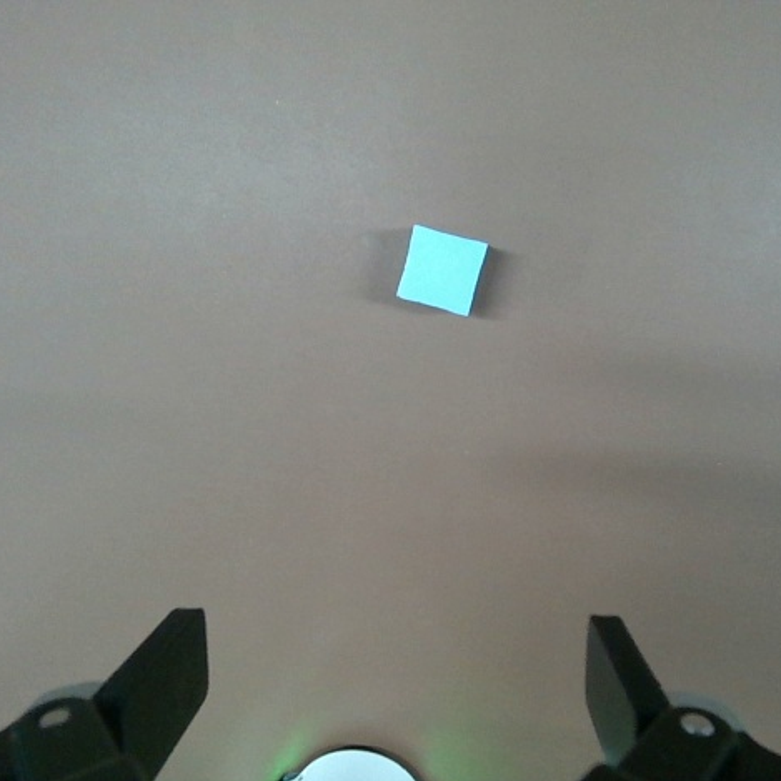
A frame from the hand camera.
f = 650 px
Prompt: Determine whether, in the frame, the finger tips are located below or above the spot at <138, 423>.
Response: Below.

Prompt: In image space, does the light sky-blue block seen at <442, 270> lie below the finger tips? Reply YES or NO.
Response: NO.

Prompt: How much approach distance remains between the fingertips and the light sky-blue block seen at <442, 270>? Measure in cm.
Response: 36 cm.

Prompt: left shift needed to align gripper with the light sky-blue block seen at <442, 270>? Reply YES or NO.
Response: NO.

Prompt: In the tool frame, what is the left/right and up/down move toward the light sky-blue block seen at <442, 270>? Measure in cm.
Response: 1 cm to the right and 14 cm up.

